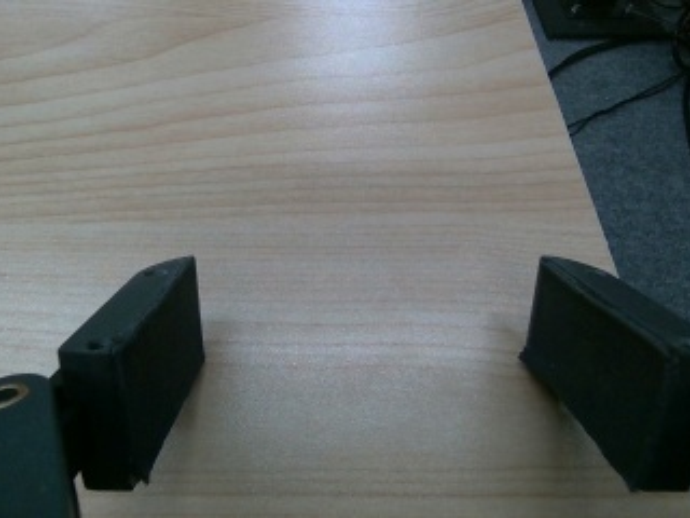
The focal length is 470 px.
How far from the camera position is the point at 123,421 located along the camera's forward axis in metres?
0.061

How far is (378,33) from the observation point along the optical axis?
0.160 meters

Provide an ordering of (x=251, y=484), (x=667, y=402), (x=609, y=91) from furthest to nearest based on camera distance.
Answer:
1. (x=609, y=91)
2. (x=251, y=484)
3. (x=667, y=402)

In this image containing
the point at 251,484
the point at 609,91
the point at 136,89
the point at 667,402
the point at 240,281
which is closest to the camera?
the point at 667,402

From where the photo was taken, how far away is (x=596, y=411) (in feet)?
0.241

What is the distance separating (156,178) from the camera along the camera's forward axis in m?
0.127

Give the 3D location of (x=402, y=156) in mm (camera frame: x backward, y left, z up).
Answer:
(-133, -16, 29)

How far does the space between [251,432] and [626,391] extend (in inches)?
2.66

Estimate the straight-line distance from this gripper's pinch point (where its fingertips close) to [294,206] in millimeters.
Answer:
29

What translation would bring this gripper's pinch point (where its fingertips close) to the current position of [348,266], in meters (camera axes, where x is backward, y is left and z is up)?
(-0.003, 0.004, 0.005)

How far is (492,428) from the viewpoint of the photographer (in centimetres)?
9.8

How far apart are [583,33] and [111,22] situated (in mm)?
1238

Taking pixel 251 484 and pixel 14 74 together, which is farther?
pixel 14 74

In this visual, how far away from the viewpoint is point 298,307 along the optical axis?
110 millimetres

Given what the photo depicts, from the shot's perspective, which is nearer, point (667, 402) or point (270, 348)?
point (667, 402)

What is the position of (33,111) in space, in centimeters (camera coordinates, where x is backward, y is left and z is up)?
(-13.8, 9.5, 4.5)

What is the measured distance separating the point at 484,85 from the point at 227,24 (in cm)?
8.9

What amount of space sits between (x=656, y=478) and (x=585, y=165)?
101.6cm

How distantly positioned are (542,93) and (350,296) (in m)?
0.092

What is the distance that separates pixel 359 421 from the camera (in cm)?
9.8

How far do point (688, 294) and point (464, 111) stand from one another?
0.882m

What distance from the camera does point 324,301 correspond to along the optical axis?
111mm

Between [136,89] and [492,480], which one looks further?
[136,89]

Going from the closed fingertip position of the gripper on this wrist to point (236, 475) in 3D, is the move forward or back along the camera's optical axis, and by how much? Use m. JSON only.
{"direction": "back", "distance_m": 0.021}

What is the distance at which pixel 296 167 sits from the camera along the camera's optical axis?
130 millimetres

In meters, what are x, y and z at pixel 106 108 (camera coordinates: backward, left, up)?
(-0.139, 0.073, 0.046)

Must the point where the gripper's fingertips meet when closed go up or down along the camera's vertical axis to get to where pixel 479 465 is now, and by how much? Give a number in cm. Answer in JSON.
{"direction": "down", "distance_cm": 3.5}
